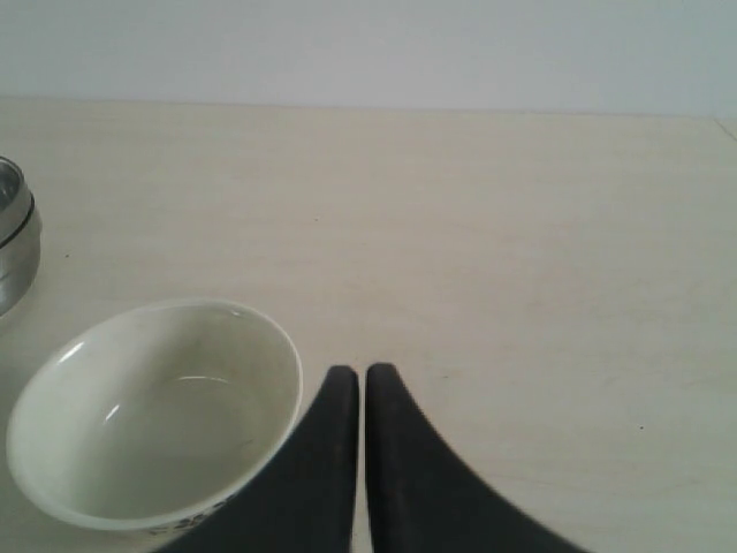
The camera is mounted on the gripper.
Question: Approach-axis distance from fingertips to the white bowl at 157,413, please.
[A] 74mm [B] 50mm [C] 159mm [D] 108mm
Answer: C

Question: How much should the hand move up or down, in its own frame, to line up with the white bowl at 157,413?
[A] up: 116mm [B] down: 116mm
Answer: B

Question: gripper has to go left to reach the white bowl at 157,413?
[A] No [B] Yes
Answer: B

